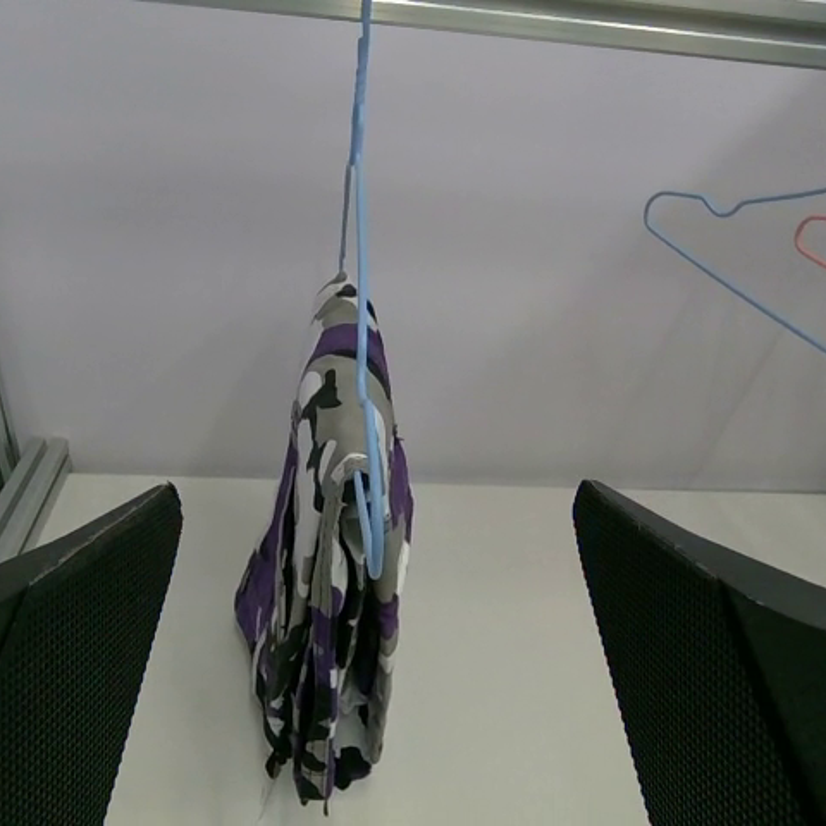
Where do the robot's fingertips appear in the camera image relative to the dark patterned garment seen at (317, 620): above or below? above
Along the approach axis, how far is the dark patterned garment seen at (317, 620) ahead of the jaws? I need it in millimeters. 52 mm
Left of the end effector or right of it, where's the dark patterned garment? left
